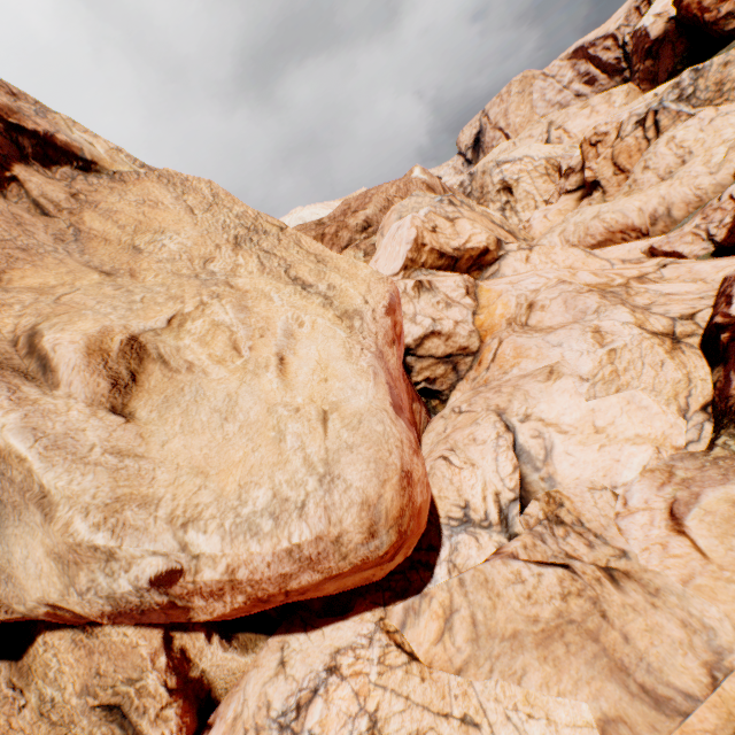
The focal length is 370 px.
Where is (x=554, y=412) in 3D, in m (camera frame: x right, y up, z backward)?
(4.89, -1.19, -9.63)

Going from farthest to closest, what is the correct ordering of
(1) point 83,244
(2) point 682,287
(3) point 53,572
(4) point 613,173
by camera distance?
(4) point 613,173 > (2) point 682,287 > (1) point 83,244 > (3) point 53,572

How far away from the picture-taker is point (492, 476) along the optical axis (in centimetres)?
907

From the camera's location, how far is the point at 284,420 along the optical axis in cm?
537

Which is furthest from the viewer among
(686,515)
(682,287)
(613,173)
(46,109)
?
(613,173)

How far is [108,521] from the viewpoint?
3.97m

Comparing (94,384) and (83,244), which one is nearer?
(94,384)

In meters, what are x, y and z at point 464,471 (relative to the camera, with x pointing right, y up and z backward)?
(2.45, -2.62, -9.27)

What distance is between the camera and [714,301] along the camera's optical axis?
10.1m

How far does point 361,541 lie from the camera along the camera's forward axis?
15.3 feet

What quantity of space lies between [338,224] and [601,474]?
773 inches

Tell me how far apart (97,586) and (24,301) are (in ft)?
17.5

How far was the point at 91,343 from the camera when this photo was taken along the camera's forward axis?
5.62m

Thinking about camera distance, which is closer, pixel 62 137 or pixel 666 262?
pixel 62 137

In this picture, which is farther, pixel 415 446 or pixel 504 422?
pixel 504 422

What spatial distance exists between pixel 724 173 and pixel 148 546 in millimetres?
20078

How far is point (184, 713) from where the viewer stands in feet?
22.0

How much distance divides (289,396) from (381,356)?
260cm

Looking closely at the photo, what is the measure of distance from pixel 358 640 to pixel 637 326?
1024 centimetres

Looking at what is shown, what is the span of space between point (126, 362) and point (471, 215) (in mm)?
16921

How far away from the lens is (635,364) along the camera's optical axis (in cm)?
944

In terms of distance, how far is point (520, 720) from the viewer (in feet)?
20.6

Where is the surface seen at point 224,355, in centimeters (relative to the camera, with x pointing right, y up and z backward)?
(-253, 21, -652)
